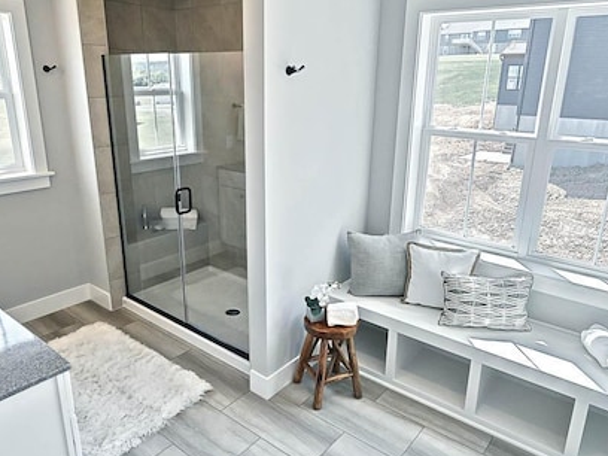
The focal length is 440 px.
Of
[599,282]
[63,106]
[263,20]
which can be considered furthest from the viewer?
[63,106]

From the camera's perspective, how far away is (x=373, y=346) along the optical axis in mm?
2905

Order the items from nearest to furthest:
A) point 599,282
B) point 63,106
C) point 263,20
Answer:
1. point 263,20
2. point 599,282
3. point 63,106

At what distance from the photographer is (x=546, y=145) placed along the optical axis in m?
2.39

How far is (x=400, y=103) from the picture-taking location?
2.74 metres

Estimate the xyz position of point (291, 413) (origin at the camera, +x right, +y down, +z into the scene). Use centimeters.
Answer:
(-7, 99, 242)

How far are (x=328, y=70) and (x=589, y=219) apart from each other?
158 cm

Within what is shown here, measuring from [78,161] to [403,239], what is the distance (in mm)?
2373

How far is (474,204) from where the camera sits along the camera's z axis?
2728mm

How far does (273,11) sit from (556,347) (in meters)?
2.11

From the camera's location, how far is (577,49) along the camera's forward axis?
7.29 feet

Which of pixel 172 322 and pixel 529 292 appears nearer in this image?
pixel 529 292

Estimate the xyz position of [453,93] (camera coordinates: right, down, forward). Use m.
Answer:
(0.89, -0.81, 2.66)

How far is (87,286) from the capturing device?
3506 mm

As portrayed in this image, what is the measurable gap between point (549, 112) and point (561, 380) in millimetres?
1323

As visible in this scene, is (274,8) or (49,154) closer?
(274,8)

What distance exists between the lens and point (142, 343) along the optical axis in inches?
117

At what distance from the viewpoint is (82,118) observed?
298cm

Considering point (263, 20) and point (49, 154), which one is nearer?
point (263, 20)

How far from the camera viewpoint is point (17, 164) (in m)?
2.96

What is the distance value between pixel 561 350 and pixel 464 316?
1.49ft

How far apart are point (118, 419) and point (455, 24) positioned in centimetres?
284

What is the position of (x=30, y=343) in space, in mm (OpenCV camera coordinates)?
(-870, 365, 1382)
